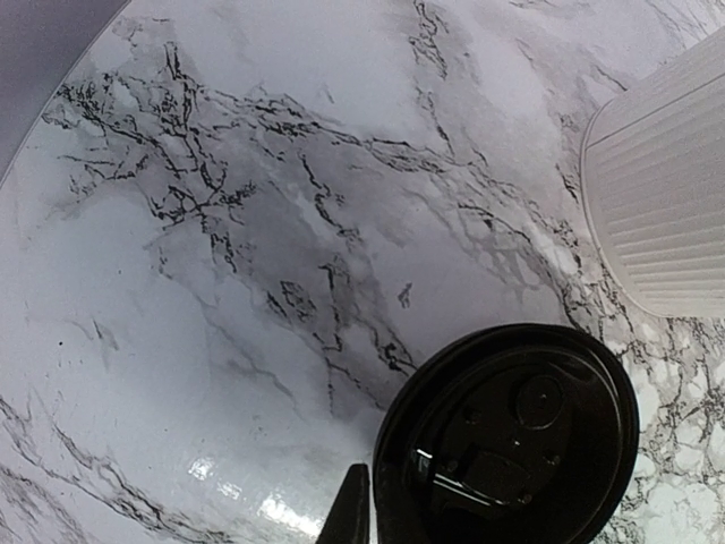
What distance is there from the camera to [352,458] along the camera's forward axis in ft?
0.398

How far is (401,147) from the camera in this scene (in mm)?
128

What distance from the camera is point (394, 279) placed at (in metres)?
0.125

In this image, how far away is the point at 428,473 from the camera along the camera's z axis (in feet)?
0.344

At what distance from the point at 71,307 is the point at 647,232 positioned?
0.678 feet

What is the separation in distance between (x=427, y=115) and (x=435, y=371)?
89mm

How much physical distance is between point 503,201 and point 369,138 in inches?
2.07

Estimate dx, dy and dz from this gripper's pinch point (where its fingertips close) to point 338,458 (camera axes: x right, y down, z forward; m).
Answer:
(-0.012, 0.008, 0.028)

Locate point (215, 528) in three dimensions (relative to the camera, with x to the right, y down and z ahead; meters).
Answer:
(-0.058, 0.093, 0.115)

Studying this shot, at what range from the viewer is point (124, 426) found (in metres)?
0.113

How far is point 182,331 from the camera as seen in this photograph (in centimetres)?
11.7

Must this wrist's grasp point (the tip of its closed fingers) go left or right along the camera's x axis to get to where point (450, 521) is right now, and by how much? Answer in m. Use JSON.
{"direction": "right", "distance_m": 0.025}

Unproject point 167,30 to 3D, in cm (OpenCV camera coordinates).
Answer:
(-8.4, -10.4, 12.0)

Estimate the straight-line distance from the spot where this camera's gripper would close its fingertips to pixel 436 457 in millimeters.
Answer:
24

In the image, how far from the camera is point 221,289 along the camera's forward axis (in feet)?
0.392

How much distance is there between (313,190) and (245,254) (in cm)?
3.1

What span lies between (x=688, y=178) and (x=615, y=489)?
0.339ft

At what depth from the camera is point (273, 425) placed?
119 mm

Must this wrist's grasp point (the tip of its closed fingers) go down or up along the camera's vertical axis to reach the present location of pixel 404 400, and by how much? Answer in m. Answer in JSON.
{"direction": "up", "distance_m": 0.021}

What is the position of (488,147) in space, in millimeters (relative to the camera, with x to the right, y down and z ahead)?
(44, -48, 131)

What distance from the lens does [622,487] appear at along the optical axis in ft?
0.327

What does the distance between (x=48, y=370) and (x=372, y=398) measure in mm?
127
